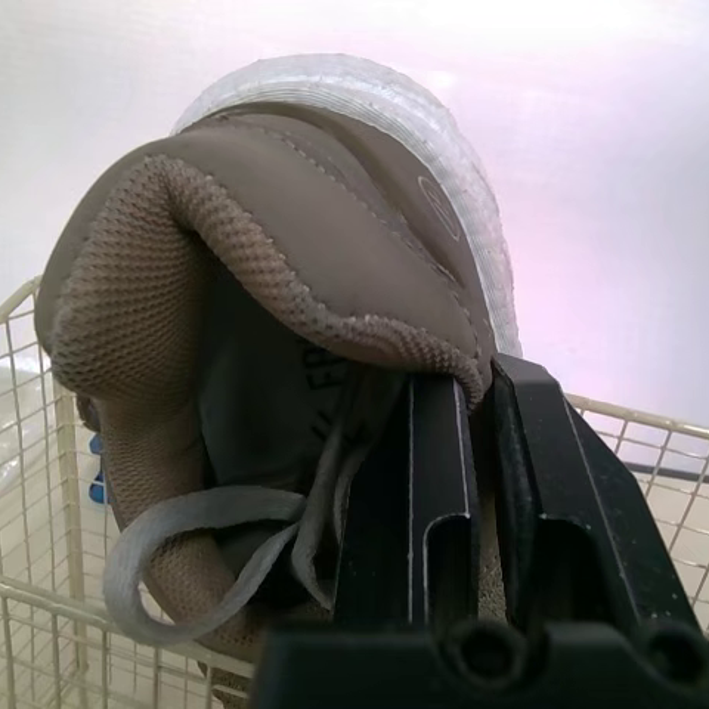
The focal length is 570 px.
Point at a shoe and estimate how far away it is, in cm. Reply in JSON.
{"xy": [293, 251], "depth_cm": 6.6}
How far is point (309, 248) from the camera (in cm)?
6.7
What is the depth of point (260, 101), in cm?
11.0
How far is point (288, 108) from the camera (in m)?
0.11
